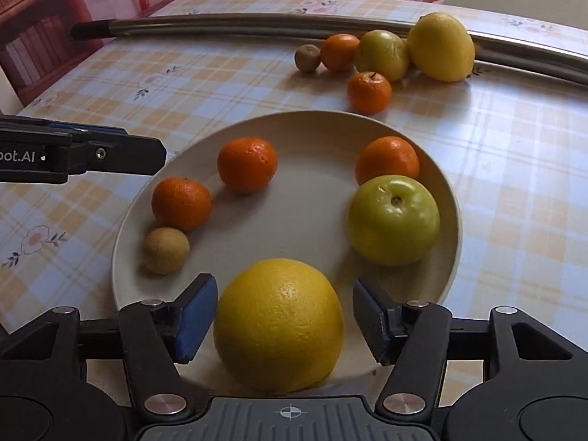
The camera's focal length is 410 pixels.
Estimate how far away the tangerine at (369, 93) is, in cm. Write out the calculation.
Physical size: about 3.5 cm
Edge pixels: (347, 93), (392, 93)
Size in pixels = 392 - 347 = 45 px
Distance from the camera = focal length * physical size / size in pixels = 410 * 3.5 / 45 = 31.9 cm
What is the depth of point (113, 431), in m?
0.048
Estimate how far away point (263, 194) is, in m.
0.263
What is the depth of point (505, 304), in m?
0.180
